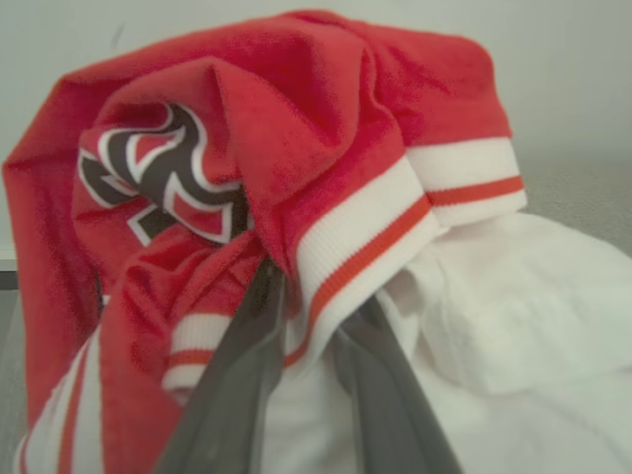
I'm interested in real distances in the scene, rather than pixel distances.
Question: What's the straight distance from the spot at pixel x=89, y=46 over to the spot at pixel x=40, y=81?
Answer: 57 millimeters

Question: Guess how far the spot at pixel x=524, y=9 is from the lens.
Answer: 357 millimeters

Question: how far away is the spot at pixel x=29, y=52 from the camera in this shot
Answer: 345 millimeters

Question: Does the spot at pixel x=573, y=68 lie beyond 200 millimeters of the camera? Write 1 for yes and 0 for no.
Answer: 1

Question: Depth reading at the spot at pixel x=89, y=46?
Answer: 347 millimeters

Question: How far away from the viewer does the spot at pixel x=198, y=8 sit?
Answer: 334 millimeters

